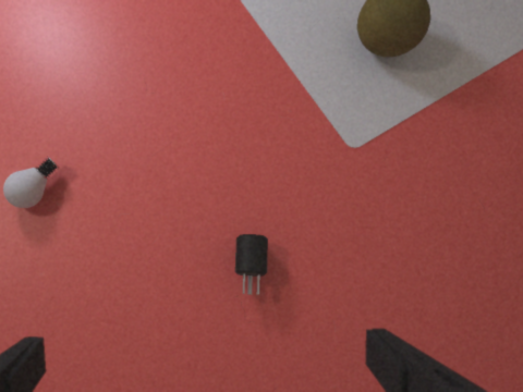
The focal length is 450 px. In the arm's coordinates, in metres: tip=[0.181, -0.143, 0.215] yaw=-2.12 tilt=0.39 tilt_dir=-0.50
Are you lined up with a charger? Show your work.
Charger: at (250, 258)
Spot straight below the gripper: (210, 327)
Gap right in the picture ≈ 0.037 m
Gap up in the picture ≈ 0.058 m
Picture right, in the arm's axes = (cos(yaw), sin(yaw)) = (cos(-2.12), sin(-2.12)) = (-0.522, -0.853)
Picture up, in the arm's axes = (-sin(yaw), cos(yaw)) = (0.853, -0.522)
Move = gap right · picture right + gap up · picture up = 0.037 · (-0.522, -0.853) + 0.058 · (0.853, -0.522) = (0.030, -0.062) m
New position = tip + move = (0.181, -0.143) + (0.030, -0.062) = (0.211, -0.205) m
Distance to move = √(0.030² + (-0.062)²) = 0.069 m
Lined up (within 0.02 m)? 0.069 ≥ 0.02, so no
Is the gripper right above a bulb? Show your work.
Bulb: at (28, 184)
Spot straight below the gripper: (210, 327)
Gap right in the picture ≈ -0.162 m
Gap up in the picture ≈ 0.131 m
Picture right, in the arm's axes = (cos(yaw), sin(yaw)) = (cos(-2.12), sin(-2.12)) = (-0.522, -0.853)
Picture up, in the arm's axes = (-sin(yaw), cos(yaw)) = (0.853, -0.522)
Move = gap right · picture right + gap up · picture up = -0.162 · (-0.522, -0.853) + 0.131 · (0.853, -0.522) = (0.196, 0.070) m
New position = tip + move = (0.181, -0.143) + (0.196, 0.070) = (0.377, -0.073) m
Distance to move = √(0.196² + 0.070²) = 0.208 m
Lined up (within 0.02 m)? 0.208 ≥ 0.02, so no
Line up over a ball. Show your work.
Ball: at (392, 25)
Spot straight below the gripper: (210, 327)
Gap right in the picture ≈ 0.176 m
Gap up in the picture ≈ 0.266 m
Picture right, in the arm's axes = (cos(yaw), sin(yaw)) = (cos(-2.12), sin(-2.12)) = (-0.522, -0.853)
Picture up, in the arm's axes = (-sin(yaw), cos(yaw)) = (0.853, -0.522)
Move = gap right · picture right + gap up · picture up = 0.176 · (-0.522, -0.853) + 0.266 · (0.853, -0.522) = (0.135, -0.289) m
New position = tip + move = (0.181, -0.143) + (0.135, -0.289) = (0.316, -0.432) m
Distance to move = √(0.135² + (-0.289)²) = 0.319 m
Already lined up (within 0.02 m)? 0.319 ≥ 0.02, so no
